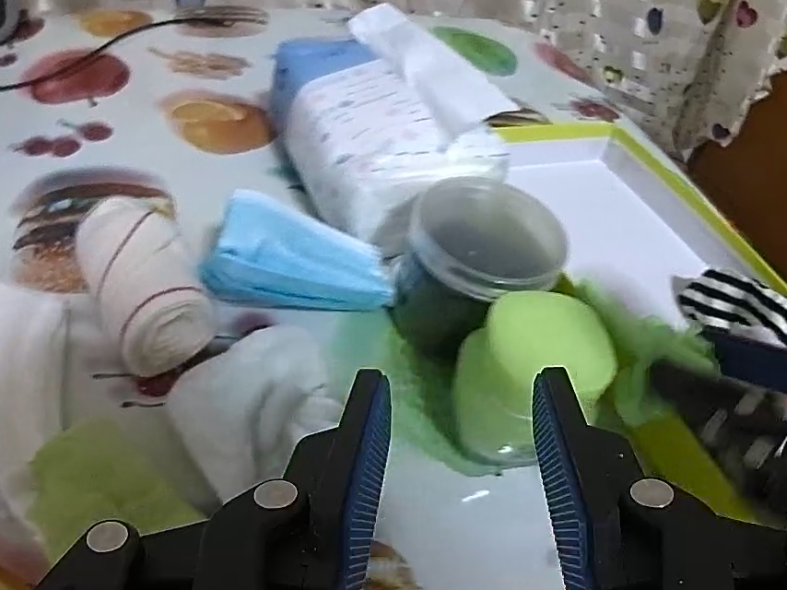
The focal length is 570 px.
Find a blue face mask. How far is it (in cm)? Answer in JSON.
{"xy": [272, 254], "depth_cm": 21.7}
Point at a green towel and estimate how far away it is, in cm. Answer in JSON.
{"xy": [88, 471], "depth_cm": 13.8}
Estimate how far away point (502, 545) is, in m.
0.196
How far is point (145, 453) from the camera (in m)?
0.181
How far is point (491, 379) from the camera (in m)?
0.193
